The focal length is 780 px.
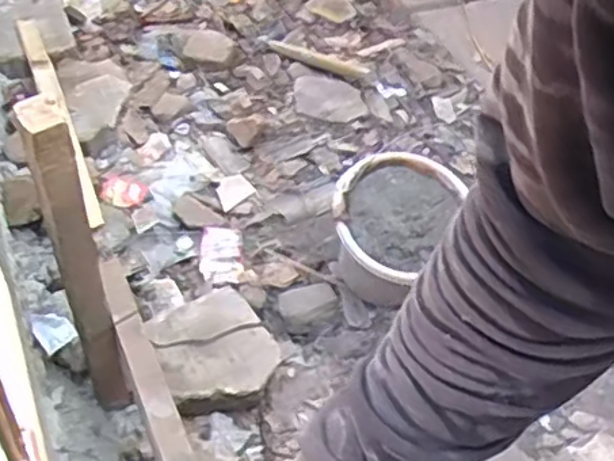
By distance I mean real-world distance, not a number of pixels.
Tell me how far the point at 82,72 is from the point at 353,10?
769mm

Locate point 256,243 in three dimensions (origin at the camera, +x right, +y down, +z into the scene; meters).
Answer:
(-0.092, 0.024, 1.429)

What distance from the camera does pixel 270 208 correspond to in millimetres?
1499

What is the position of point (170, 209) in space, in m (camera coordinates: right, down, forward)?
(-0.258, -0.040, 1.465)

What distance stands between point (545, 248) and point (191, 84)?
55.42 inches

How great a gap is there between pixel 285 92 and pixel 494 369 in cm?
138.2

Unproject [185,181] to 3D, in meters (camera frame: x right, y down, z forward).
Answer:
(-0.238, -0.097, 1.518)

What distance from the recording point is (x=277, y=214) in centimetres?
148.3

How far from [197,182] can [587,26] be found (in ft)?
4.264

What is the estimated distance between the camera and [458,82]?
1.902 m

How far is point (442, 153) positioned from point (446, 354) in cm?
129.3

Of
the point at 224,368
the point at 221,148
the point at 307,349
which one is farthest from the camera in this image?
the point at 221,148

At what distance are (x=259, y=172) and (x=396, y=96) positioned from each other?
44.4 cm

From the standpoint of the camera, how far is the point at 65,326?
115.2cm

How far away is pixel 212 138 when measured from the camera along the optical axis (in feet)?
5.259

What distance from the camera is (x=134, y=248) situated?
1.371 meters

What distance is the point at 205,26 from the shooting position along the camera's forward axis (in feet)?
6.034

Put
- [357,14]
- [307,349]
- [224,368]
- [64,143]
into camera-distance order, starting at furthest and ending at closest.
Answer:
[357,14], [307,349], [224,368], [64,143]

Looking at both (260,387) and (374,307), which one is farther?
(374,307)

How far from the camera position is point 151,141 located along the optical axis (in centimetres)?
158.8

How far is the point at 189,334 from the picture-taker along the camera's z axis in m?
1.201

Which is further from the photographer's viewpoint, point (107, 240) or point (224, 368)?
point (107, 240)
